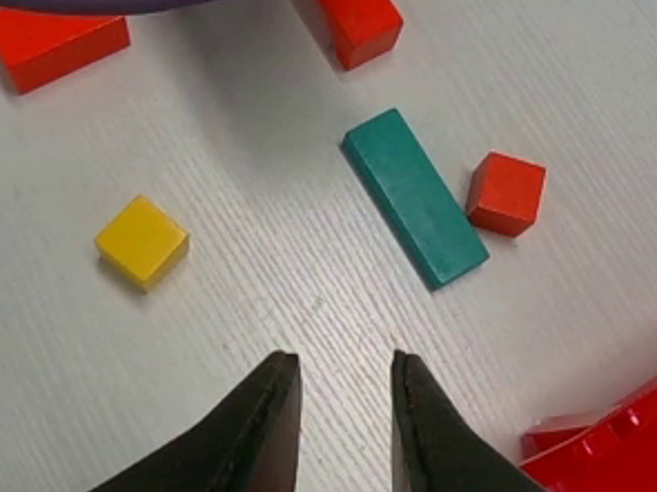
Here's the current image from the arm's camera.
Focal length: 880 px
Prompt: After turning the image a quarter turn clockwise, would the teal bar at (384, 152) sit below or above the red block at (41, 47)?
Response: below

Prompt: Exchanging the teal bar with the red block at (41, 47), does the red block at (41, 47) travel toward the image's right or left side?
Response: right

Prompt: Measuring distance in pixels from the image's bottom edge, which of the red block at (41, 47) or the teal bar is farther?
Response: the red block

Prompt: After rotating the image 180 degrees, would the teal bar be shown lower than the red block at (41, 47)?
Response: no

